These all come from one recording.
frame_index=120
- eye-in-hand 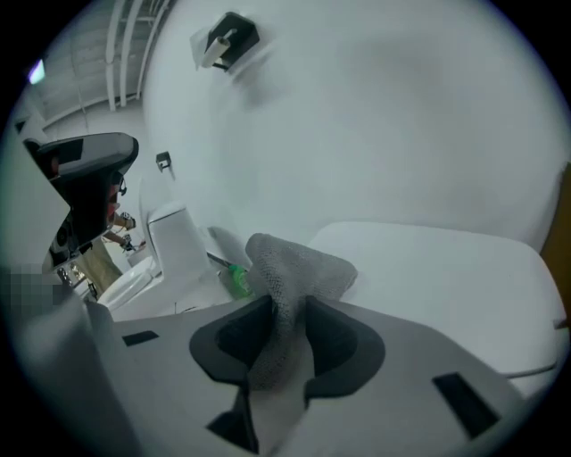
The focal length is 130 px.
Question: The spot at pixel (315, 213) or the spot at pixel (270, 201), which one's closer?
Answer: the spot at pixel (315, 213)

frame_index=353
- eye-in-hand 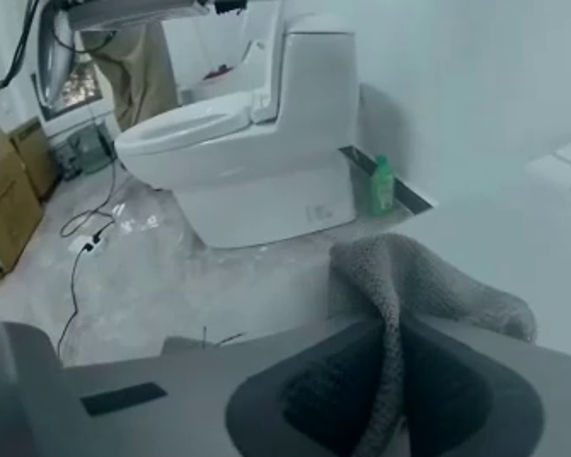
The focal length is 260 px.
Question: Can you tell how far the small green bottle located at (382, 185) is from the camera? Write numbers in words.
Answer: eighty-four centimetres

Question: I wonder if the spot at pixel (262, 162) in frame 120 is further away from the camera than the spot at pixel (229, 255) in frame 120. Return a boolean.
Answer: false

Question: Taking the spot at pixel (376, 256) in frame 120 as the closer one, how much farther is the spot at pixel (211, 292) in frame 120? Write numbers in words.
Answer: fifty-one centimetres

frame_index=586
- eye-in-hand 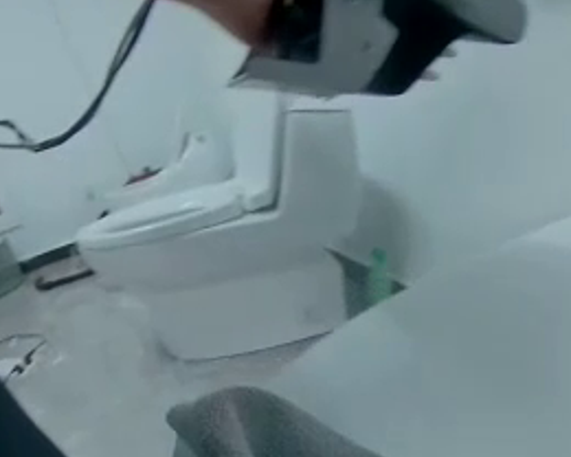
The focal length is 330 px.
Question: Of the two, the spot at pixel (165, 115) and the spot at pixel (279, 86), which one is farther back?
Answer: the spot at pixel (165, 115)

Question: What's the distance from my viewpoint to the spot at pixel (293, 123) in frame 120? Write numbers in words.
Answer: twenty-eight centimetres

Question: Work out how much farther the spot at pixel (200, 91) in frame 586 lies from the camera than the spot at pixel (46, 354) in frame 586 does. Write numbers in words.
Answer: one hundred thirty-three centimetres

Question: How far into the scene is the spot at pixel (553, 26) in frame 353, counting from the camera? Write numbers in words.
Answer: eighteen centimetres

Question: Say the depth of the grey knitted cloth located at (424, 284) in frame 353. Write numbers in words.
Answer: ten centimetres

